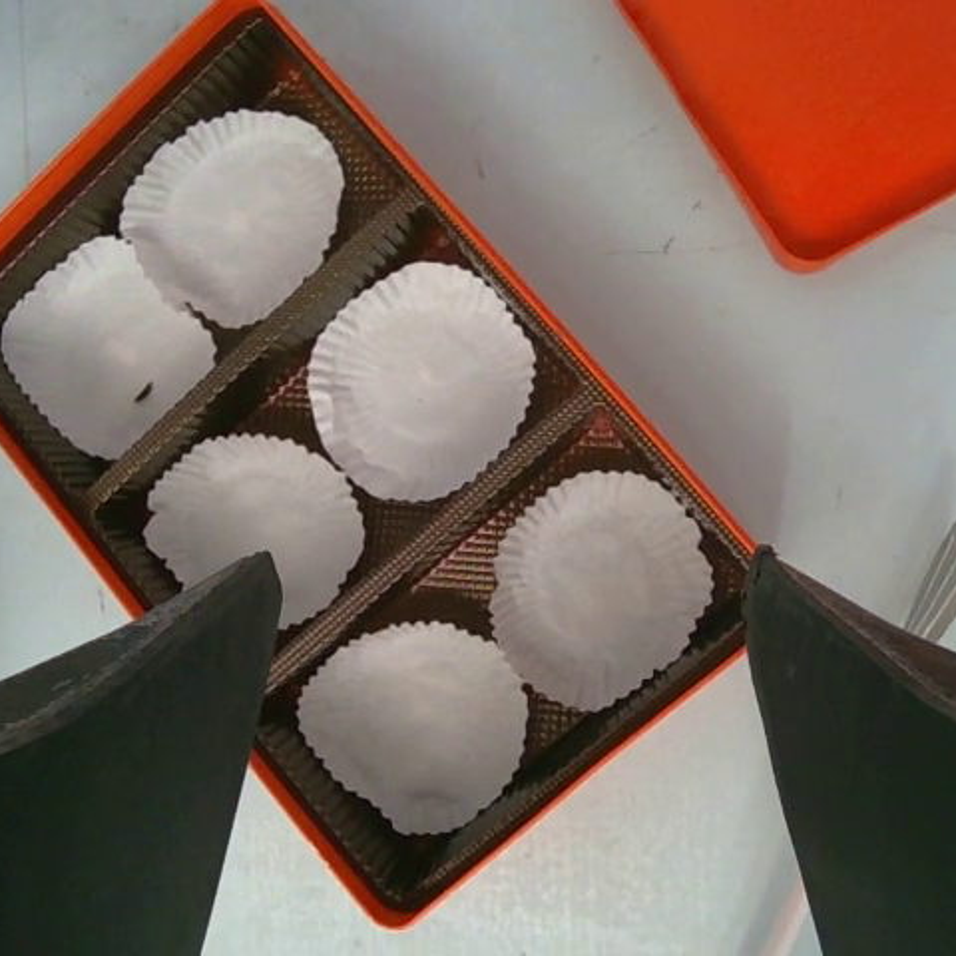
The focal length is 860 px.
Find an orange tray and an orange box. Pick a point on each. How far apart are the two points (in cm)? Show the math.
Orange tray: at (865, 100), depth ≈ 34.9 cm
Orange box: at (238, 64), depth ≈ 35.1 cm
Gap across the image ≈ 25.8 cm
Depth gap = 35.1 − 34.9 = 0.2 cm
Distance = √(gap across the image² + depth gap²) = √(25.8² + 0.2²) = 25.8 cm
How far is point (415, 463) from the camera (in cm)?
37.2
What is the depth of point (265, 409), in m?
0.372
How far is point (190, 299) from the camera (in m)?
0.374
